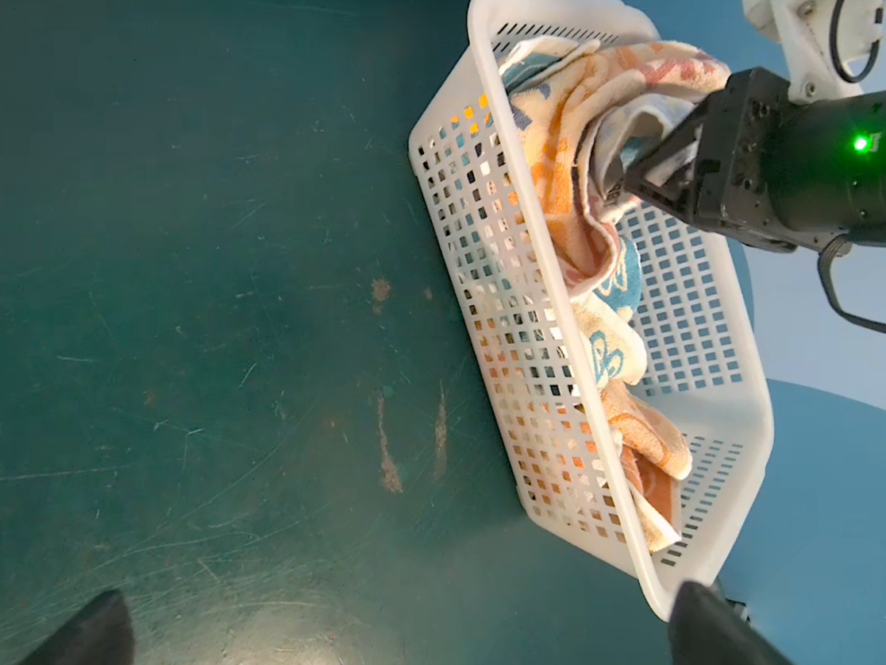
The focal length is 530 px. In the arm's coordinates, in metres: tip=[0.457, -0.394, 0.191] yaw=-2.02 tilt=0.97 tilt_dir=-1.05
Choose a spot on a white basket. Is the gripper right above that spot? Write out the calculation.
White basket: at (479, 238)
Going straight down, the gripper lands at: (130, 511)
Offset right in the image ~ 0.166 m
Offset up in the image ~ 0.135 m
Image right, in the arm's axes = (cos(yaw), sin(yaw)) = (cos(-2.02), sin(-2.02)) = (-0.434, -0.901)
Image up, in the arm's axes = (-sin(yaw), cos(yaw)) = (0.901, -0.434)
Move = offset right * image right + offset up * image up = 0.166 * (-0.434, -0.901) + 0.135 * (0.901, -0.434) = (0.050, -0.208) m
Goal = tip + move = (0.457, -0.394) + (0.050, -0.208) = (0.507, -0.602) m
Length of the move = sqrt(0.050**2 + (-0.208)**2) = 0.214 m
Lined up (within 0.02 m)? 0.214 >= 0.02, so no
